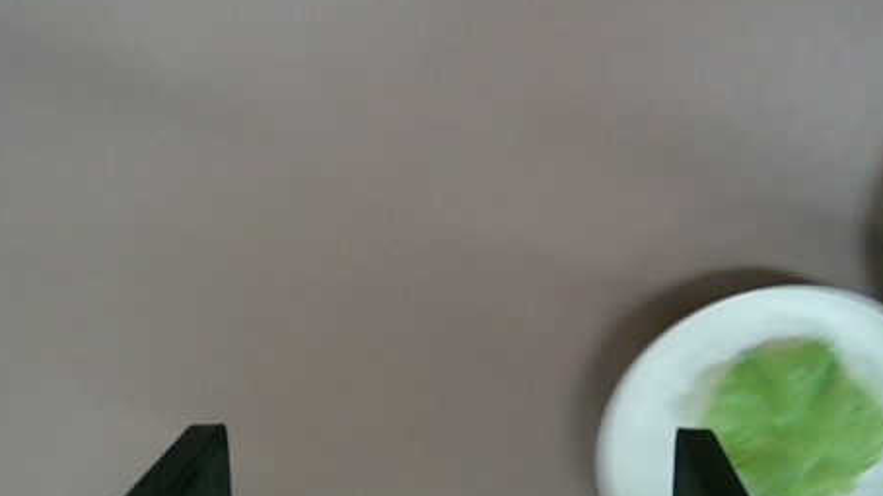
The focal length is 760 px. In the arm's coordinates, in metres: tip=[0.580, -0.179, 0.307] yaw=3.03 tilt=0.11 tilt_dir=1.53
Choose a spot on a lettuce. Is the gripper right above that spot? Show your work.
Lettuce: pixel (802, 428)
Where the gripper would land: (477, 187)
Offset right in the image: about 0.204 m
Offset up in the image: about -0.159 m
Image right, in the arm's axes = (cos(yaw), sin(yaw)) = (cos(3.03), sin(3.03)) = (-0.994, 0.111)
Image up, in the arm's axes = (-sin(yaw), cos(yaw)) = (-0.111, -0.994)
Move = offset right * image right + offset up * image up = 0.204 * (-0.994, 0.111) + (-0.159) * (-0.111, -0.994) = (-0.185, 0.181) m
Target = tip + move = (0.580, -0.179) + (-0.185, 0.181) = (0.395, 0.002) m
Distance to move = sqrt((-0.185)^2 + 0.181^2) = 0.259 m
Lined up (within 0.02 m)? 0.259 >= 0.02, so no
